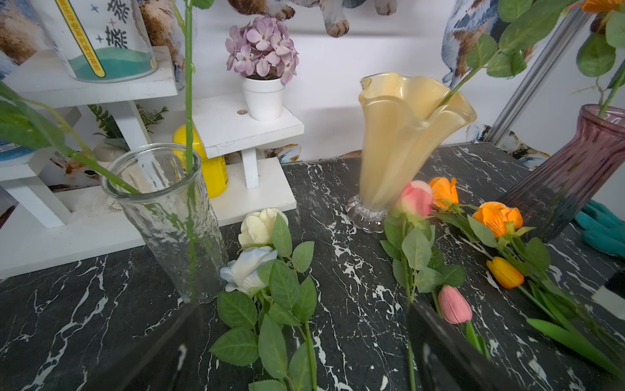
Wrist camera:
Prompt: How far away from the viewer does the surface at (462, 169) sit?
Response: About 57.1 cm

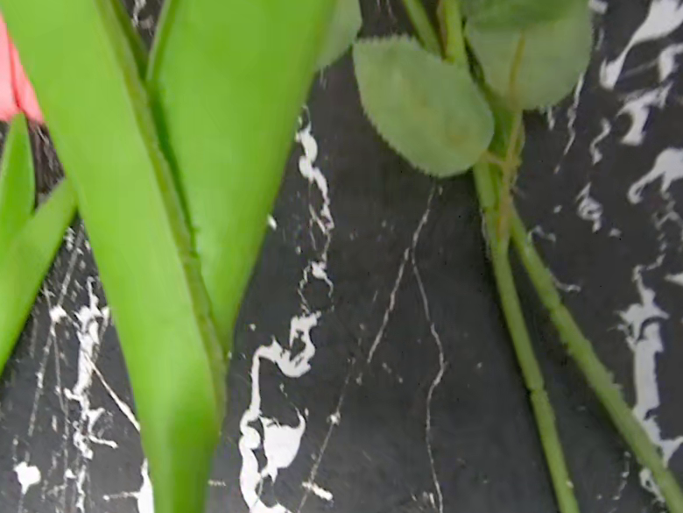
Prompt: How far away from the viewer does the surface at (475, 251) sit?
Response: About 22.3 cm

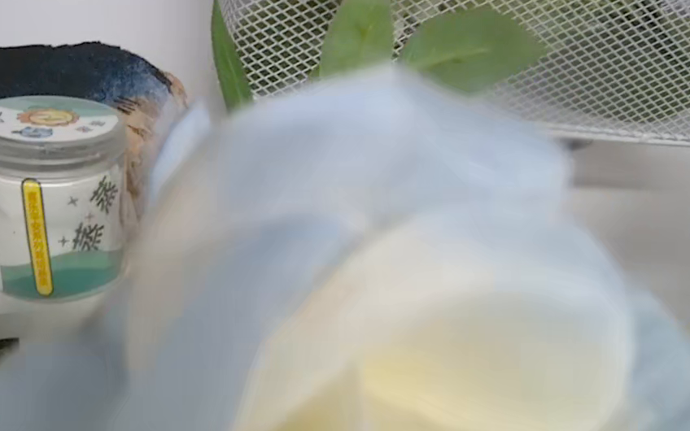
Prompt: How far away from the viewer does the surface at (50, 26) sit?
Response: About 38.3 cm

